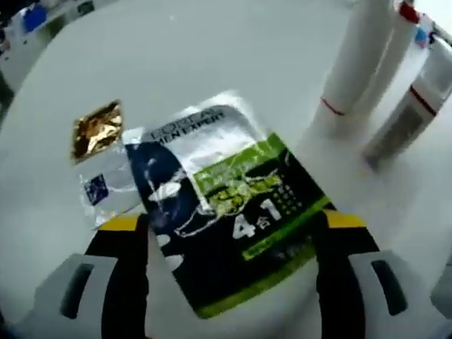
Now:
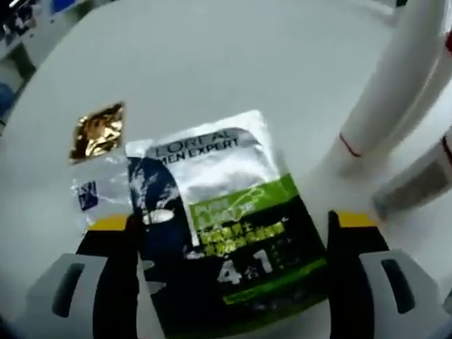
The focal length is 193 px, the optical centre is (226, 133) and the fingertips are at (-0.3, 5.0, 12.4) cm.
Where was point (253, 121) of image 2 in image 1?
[232, 98]
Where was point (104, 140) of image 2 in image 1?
[105, 136]
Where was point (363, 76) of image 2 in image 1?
[332, 53]
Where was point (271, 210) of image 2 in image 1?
[266, 165]
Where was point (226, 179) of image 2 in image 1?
[220, 146]
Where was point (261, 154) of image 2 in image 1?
[246, 121]
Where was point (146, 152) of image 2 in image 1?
[142, 137]
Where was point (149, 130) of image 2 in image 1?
[142, 118]
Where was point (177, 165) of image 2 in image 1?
[175, 143]
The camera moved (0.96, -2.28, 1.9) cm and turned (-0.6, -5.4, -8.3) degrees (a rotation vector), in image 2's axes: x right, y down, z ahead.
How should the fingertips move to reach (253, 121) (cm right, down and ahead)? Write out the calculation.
Match in image 1: (232, 98)
Lens distortion: small
With the camera's turn undone = (232, 98) rotated by (0.6, 5.4, 8.3) degrees = (255, 98)
Parallax in y = 98 - 121 = -23 px
Pixels from centre = 98 - 133 = -35 px
Depth = (focal length · move down - pixels from centre · move ahead) / parallax = (193 · (-2.28) - (-35) · 1.9) / (-23) = (-440.04 - (-66.5)) / (-23) = -373.54 / (-23) = 16.2 cm
Right of the camera = (x - centre x) · depth / focal length = (253 - 226) · 16.2 / 193 = 2.3 cm
Down from the camera = (y - centre y) · depth / focal length = (121 - 133) · 16.2 / 193 = -1.0 cm
From the fingertips = (right, down, depth) - fingertips = (2.3, -1.0, 16.2) - (-0.3, 5.0, 12.4) = (2.6, -6.0, 3.8) cm
Would the fingertips close on that exact spot? no
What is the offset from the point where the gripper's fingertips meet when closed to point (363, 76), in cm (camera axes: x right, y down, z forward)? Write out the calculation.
Match in image 1: (332, 53)
Lens distortion: too large to triangulate
Depth ≈ 21.2 cm
Right of the camera ≈ 19.4 cm
Down from the camera ≈ -8.0 cm
From the fingertips = (right, down, depth) - fingertips = (19.4, -8.0, 21.2) - (-0.3, 5.0, 12.4) = (19.7, -13.0, 8.8) cm
Would the fingertips close on that exact spot? no
